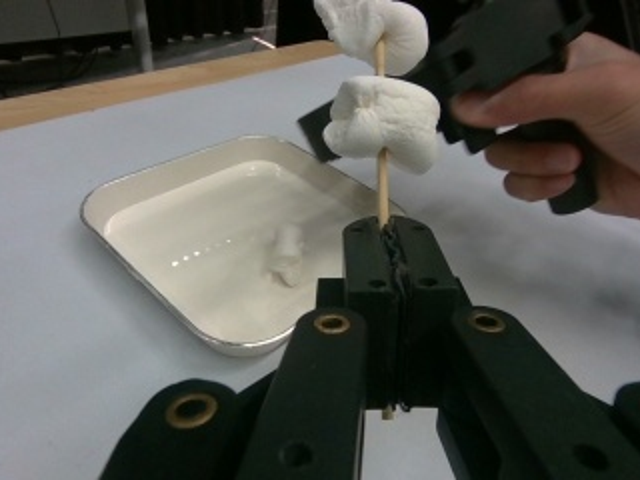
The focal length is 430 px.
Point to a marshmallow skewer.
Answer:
(381, 181)

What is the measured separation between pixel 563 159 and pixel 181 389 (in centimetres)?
20.3

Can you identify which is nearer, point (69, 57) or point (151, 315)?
point (151, 315)

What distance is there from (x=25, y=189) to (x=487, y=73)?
27.4 centimetres

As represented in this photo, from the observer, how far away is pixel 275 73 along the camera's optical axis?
1.549 ft

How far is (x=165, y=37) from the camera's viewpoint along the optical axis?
196.8cm

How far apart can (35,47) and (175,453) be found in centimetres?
204.9

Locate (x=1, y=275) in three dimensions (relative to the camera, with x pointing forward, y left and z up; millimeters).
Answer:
(223, 160, -18)

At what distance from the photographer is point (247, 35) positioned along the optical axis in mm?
2255

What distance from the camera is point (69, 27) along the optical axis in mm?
1475

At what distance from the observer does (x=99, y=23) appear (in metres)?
1.493

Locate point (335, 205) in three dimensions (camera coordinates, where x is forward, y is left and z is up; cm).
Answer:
(29.7, -1.1, 2.4)

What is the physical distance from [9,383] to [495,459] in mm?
196

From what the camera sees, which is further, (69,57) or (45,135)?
(69,57)

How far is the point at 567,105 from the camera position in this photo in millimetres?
177

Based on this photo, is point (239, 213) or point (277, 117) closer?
point (239, 213)

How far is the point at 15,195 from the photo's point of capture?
27.1cm

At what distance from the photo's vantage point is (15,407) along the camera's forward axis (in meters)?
0.175
